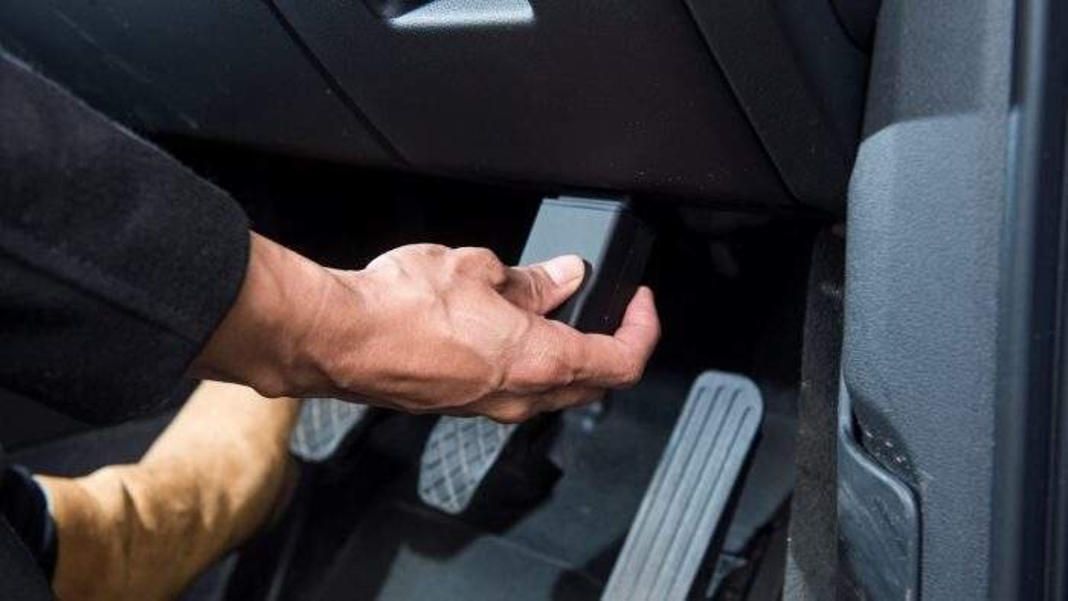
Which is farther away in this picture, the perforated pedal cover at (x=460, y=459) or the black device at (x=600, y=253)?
The perforated pedal cover
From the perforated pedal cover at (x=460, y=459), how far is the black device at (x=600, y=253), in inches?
9.1 in
